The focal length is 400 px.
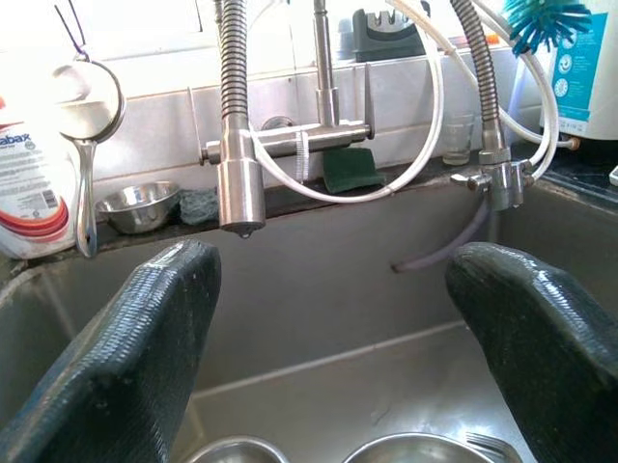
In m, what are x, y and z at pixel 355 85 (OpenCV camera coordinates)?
(0.046, -0.159, 0.420)

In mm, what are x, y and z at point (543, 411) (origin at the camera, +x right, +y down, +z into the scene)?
(41, 32, 68)

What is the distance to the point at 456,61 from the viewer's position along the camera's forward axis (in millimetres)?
376

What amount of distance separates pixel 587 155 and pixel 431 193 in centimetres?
17.2

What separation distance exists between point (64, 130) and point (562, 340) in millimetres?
419

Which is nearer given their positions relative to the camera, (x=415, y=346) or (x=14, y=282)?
(x=14, y=282)

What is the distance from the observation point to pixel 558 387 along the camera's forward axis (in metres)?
0.064

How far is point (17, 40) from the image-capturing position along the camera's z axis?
0.352 m

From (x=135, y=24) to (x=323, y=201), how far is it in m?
0.297

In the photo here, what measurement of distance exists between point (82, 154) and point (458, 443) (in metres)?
0.448

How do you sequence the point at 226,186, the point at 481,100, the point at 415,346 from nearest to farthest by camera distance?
the point at 226,186, the point at 481,100, the point at 415,346

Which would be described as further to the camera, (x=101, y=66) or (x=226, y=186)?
(x=101, y=66)

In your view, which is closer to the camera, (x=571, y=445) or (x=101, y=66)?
(x=571, y=445)

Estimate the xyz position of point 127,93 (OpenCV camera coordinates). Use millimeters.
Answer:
(-191, -142, 394)

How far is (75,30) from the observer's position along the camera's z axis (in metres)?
0.368

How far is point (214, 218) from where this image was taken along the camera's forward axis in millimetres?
386

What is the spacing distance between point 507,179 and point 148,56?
1.336 ft

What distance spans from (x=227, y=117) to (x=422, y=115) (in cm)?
32.6

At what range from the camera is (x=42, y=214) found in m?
0.346

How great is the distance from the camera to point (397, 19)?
452 mm

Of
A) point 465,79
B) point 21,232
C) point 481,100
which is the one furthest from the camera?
point 465,79

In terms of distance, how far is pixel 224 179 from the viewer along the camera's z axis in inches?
7.41

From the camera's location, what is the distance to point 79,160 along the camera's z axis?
366 mm
